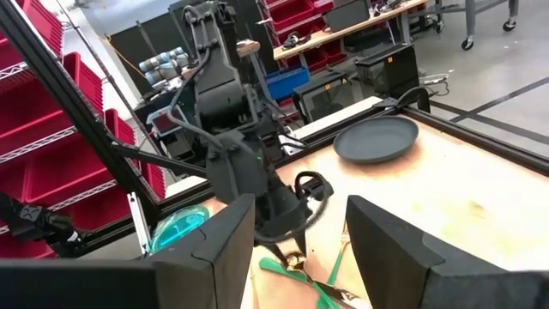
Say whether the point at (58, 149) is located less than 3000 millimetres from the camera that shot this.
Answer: Yes.
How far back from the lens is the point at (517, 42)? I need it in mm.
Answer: 2811 millimetres.
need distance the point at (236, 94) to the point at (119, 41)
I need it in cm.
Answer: 470.5 centimetres.
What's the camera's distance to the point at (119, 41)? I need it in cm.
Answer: 412.1 centimetres.
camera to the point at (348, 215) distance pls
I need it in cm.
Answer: 10.3 centimetres.
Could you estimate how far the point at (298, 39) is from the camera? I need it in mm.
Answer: 3051 millimetres.
